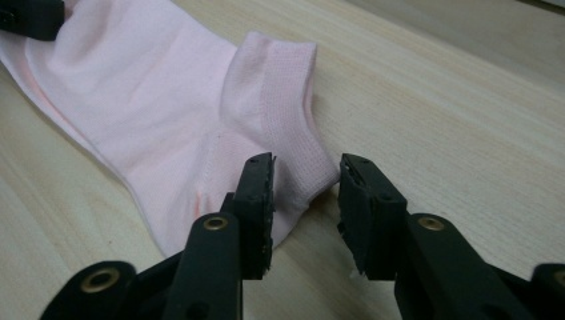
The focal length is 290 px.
Say whether the sock at (153, 86) is located less than 6.2 cm from the camera that shot this.
=> Nope.
How far off is pixel (25, 138) from whoever took this picture? A rough figure will do.
=> Approx. 15 cm.
Need depth of pixel (184, 195) from the camera. A rough figure will do.
=> Approx. 10 cm.
How far is it from pixel (309, 54) over to the sock at (153, 86)? A rough figure will do.
=> Approx. 8 cm.
From where this photo was taken, how far away is pixel (221, 182)? A rough figure will do.
=> Approx. 10 cm.
Find the real distance, not the image one, between pixel (196, 107) and pixel (221, 182). A rough figure will do.
=> Approx. 4 cm.
